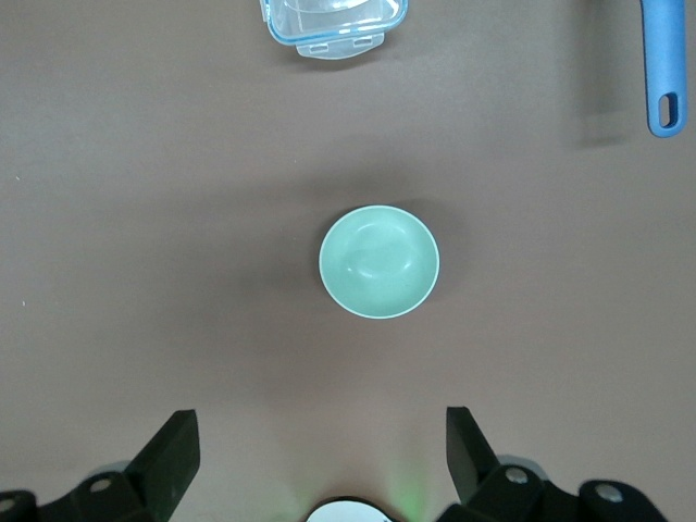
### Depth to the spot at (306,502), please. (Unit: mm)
663

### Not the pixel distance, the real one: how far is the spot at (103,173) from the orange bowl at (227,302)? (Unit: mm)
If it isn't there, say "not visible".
not visible

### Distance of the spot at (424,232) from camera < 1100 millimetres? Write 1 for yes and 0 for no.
1

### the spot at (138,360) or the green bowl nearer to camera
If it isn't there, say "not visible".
green bowl

